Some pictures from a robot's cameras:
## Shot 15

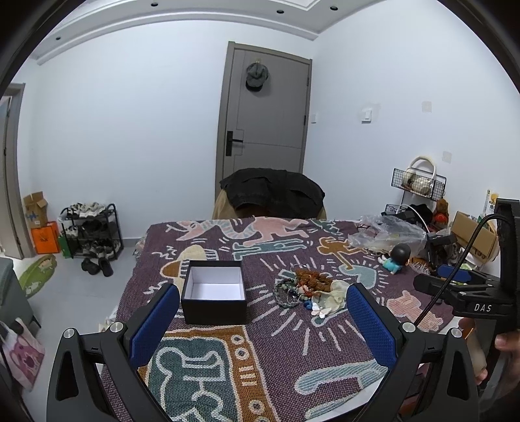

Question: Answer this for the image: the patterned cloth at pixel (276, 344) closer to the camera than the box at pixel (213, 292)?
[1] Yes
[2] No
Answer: 1

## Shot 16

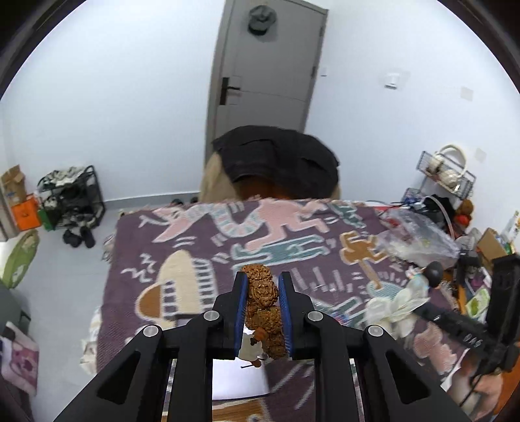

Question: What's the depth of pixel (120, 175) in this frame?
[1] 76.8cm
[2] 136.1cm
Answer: 2

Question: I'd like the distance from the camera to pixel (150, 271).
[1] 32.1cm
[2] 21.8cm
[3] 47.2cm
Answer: 1

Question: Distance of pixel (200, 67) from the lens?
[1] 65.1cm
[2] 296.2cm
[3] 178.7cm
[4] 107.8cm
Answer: 4

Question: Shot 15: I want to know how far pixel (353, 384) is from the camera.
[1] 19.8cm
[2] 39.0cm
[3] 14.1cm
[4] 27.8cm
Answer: 1

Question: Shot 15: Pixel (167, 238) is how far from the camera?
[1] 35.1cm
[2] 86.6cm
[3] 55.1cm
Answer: 3

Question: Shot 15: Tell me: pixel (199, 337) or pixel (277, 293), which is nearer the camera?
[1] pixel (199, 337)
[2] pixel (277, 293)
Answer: 1

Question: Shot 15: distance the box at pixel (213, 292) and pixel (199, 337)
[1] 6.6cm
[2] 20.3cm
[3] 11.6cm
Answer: 3

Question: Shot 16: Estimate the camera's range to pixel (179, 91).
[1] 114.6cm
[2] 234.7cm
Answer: 1

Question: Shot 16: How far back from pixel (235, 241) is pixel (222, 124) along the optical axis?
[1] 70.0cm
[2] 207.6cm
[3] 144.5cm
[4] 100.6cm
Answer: 4

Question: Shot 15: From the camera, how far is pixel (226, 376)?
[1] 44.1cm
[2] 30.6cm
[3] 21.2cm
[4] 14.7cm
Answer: 3

